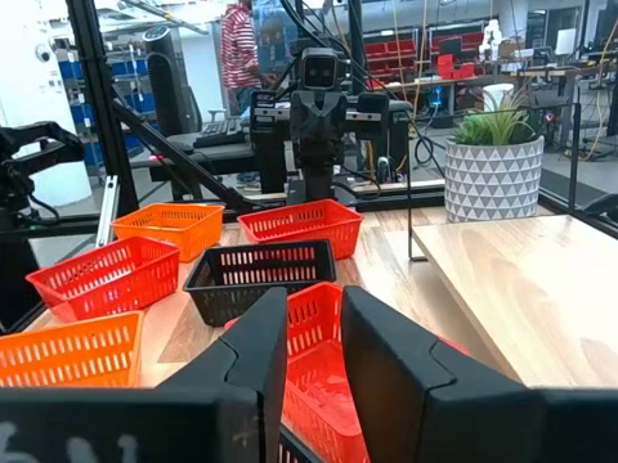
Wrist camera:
How far away does point (538, 34) sit from the point where this was shot? Answer in m. 3.710 metres
How far away does point (77, 342) sit from the point where this was shot? Answer in m. 0.373 metres
How far away does point (211, 157) sit from the point where this was shot? Answer in m. 1.197 metres
How far away does point (545, 309) sit from the point where this was shot? Answer in m. 0.374 metres
